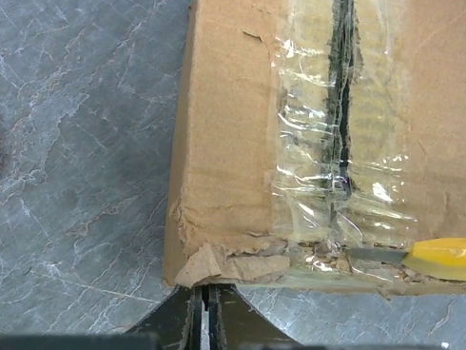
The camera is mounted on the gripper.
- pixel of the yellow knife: (463, 259)
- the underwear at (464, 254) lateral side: not in the image
